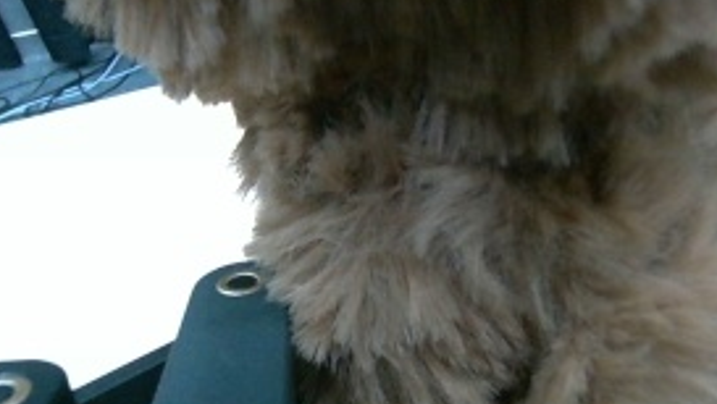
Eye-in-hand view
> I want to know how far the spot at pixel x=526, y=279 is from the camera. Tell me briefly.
Close to 0.068 meters.
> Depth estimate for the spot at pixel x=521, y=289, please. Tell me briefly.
Maybe 0.068 meters.
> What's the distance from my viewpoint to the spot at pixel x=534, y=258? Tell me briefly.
Estimated at 0.068 meters.
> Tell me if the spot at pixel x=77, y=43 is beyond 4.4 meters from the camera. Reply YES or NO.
NO
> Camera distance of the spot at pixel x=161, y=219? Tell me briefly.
Roughly 0.348 meters from the viewpoint.
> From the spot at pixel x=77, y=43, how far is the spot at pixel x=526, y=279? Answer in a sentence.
It's about 2.125 meters.
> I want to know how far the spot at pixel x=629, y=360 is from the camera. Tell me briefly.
0.062 meters from the camera.
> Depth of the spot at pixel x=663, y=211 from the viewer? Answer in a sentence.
Its depth is about 0.065 meters.
